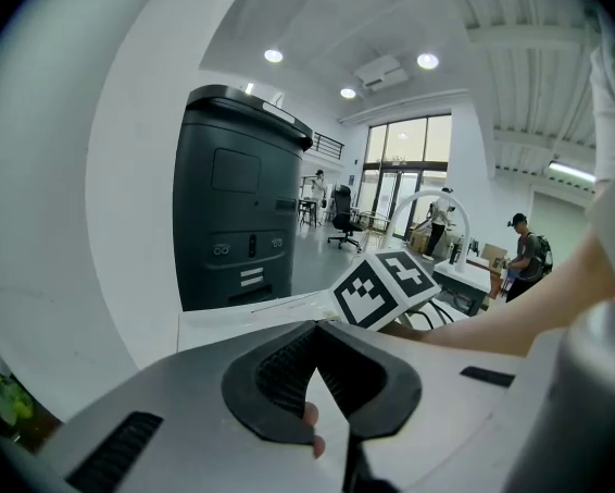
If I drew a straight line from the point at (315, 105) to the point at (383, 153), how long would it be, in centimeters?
~282.7 centimeters
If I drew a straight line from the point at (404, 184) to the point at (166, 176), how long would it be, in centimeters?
~550.7 centimeters
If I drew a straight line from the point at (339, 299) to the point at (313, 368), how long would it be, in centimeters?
~7.6 centimeters
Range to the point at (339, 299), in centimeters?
~16.3 centimeters
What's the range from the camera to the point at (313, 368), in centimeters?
~10.0 centimeters
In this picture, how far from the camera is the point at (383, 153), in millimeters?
~4753 millimeters
